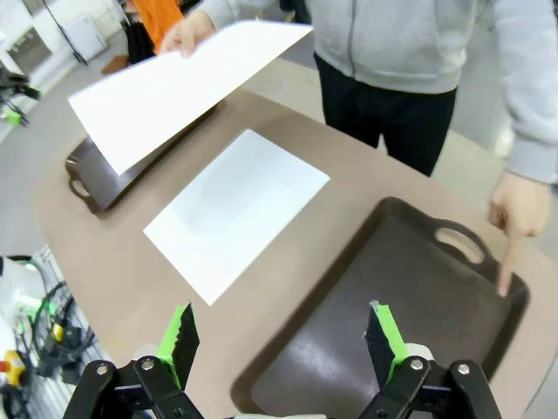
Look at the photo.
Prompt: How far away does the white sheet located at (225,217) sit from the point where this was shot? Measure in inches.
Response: around 21.5in

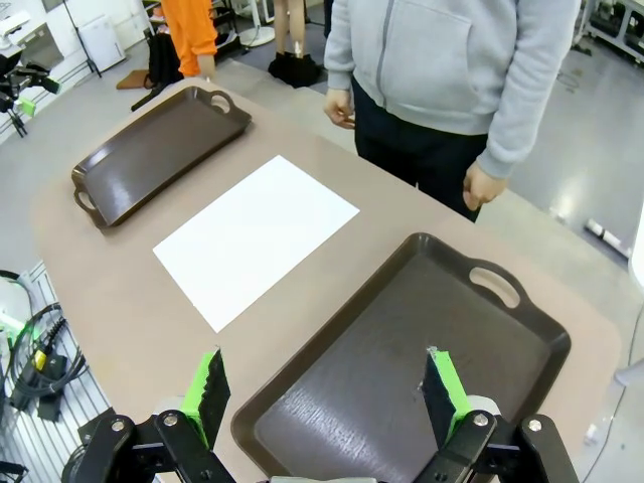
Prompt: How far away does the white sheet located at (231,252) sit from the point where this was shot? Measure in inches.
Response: around 22.5in

